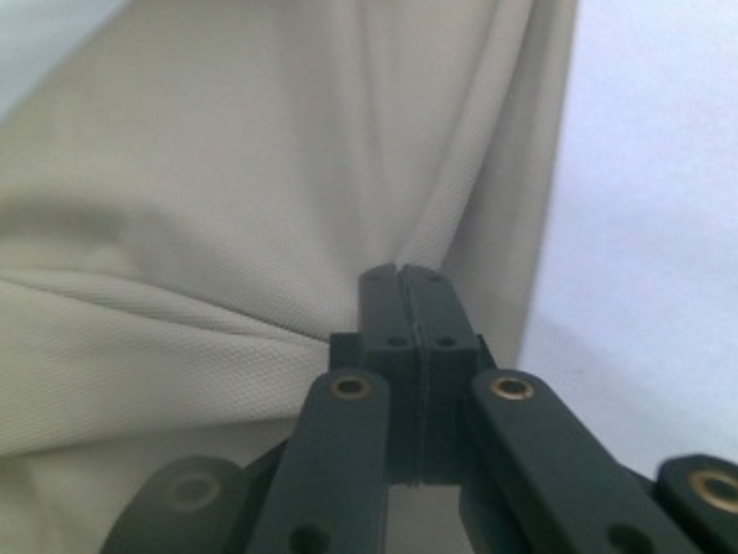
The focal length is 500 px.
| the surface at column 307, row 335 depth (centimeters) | 13.7 |
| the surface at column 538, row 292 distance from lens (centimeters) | 13.7 |
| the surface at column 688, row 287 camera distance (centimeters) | 13.8 |
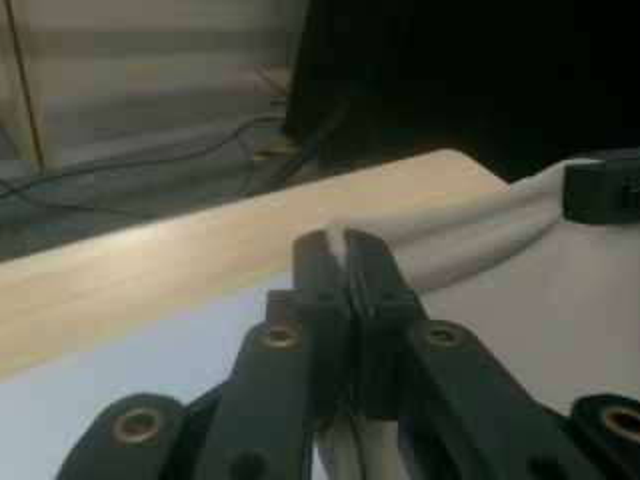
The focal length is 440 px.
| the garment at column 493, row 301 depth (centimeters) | 19.1 |
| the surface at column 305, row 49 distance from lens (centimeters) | 144.1 |
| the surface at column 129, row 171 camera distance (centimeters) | 141.3 |
